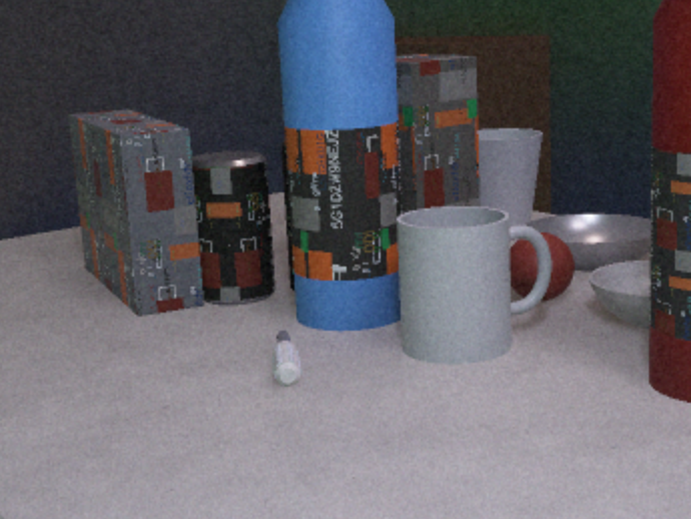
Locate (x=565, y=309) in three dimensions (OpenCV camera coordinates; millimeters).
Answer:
(176, 40, 926)

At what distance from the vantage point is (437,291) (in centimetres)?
80.0

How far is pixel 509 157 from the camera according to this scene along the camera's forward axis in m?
1.211

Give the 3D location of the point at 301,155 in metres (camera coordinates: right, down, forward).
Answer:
(-0.033, -0.078, 0.882)

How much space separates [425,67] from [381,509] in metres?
0.427

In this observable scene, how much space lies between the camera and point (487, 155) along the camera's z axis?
3.984 feet

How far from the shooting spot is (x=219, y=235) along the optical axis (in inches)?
38.37

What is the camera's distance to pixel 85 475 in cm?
65.8

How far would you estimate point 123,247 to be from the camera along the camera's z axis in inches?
38.77

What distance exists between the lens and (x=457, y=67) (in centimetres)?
93.7

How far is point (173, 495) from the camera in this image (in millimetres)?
625
